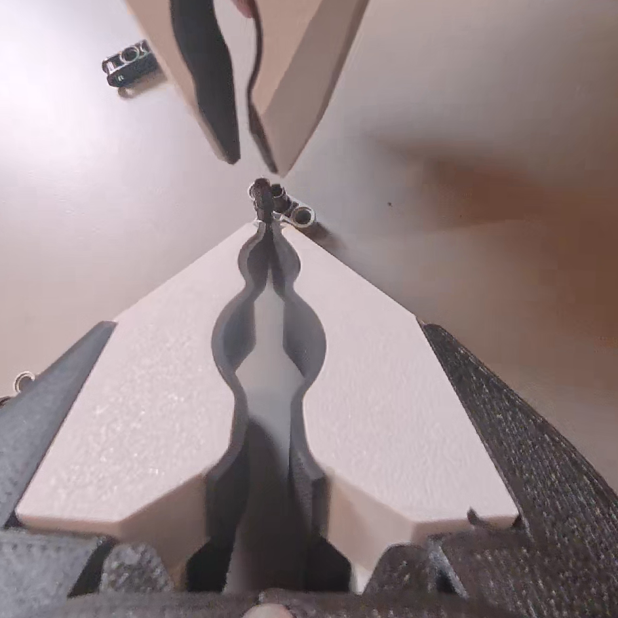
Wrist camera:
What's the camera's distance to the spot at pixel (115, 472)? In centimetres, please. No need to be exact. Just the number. 7
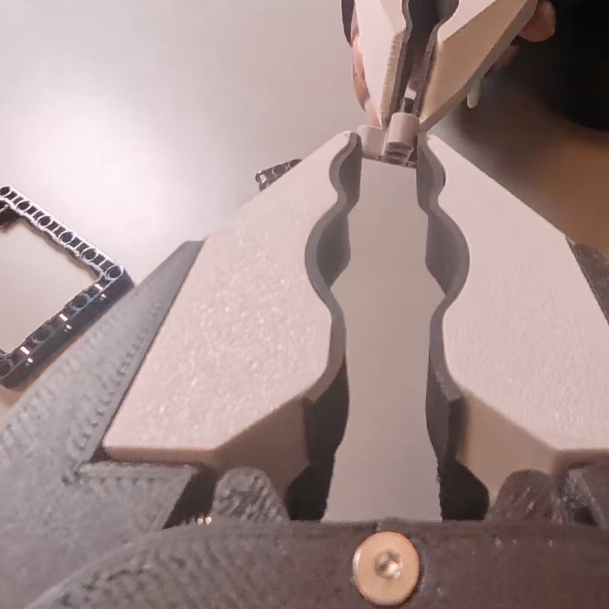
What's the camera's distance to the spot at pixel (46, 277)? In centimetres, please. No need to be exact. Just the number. 25
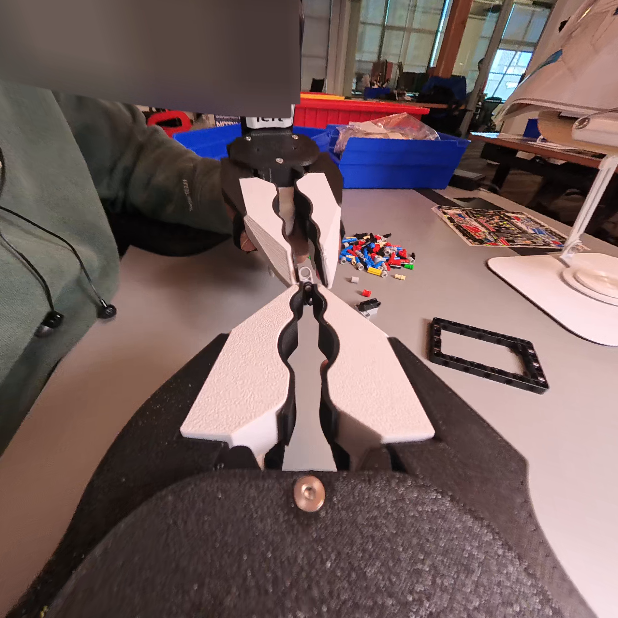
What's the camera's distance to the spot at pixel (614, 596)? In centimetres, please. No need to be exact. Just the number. 12
